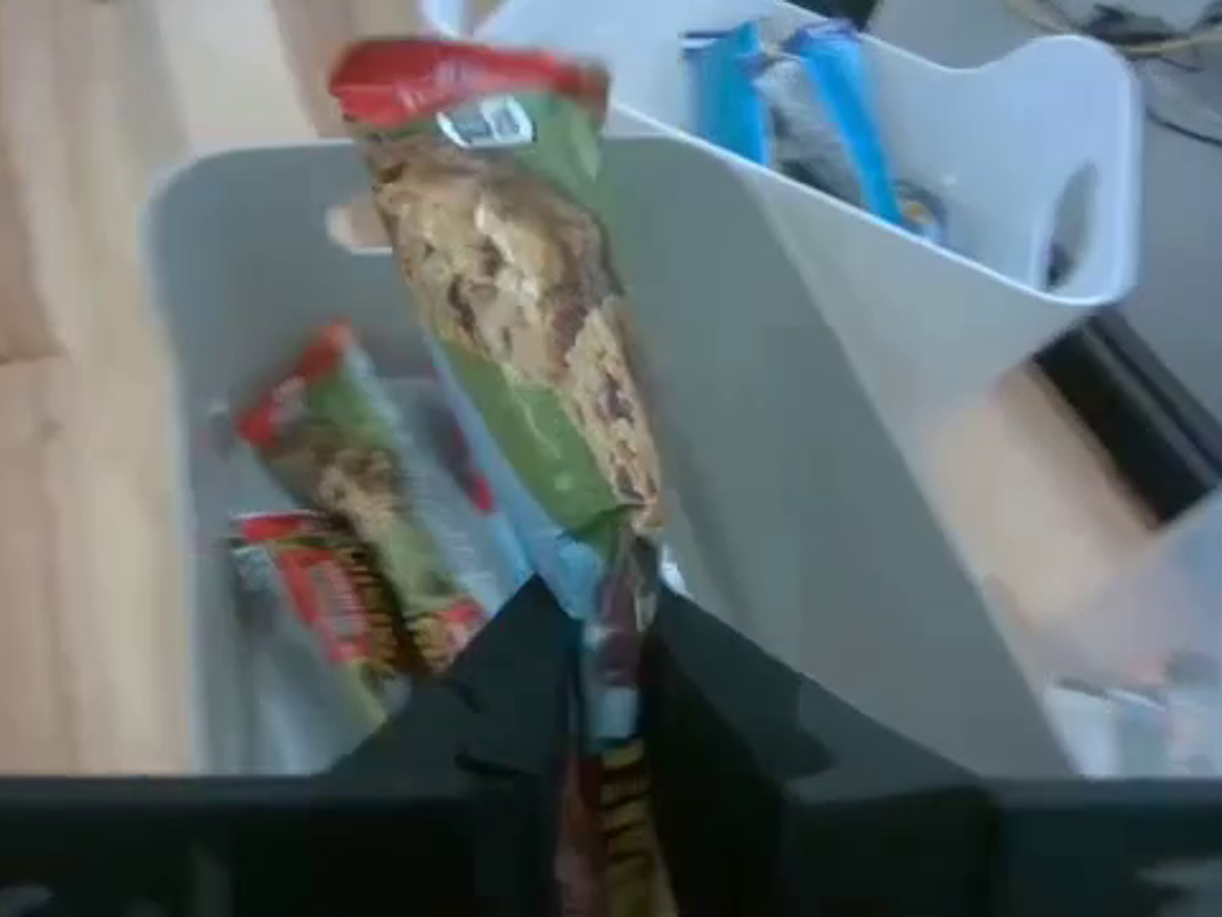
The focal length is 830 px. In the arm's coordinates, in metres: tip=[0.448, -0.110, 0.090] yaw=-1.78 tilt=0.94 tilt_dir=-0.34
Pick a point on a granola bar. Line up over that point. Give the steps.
Granola bar: pixel (515, 306)
Where the gripper would land: (598, 603)
Offset right in the picture ≈ -0.017 m
Offset up in the picture ≈ 0.021 m
Picture right, in the arm's axes = (cos(yaw), sin(yaw)) = (cos(-1.78), sin(-1.78)) = (-0.208, -0.978)
Picture up, in the arm's axes = (-sin(yaw), cos(yaw)) = (0.978, -0.208)
Move = offset right × picture right + offset up × picture up = -0.017 × (-0.208, -0.978) + 0.021 × (0.978, -0.208) = (0.024, 0.012) m
Goal = tip + move = (0.448, -0.110) + (0.024, 0.012) = (0.472, -0.098) m
Distance to move = √(0.024² + 0.012²) = 0.027 m
Lined up before the move (within 0.02 m)? 0.027 ≥ 0.02, so no
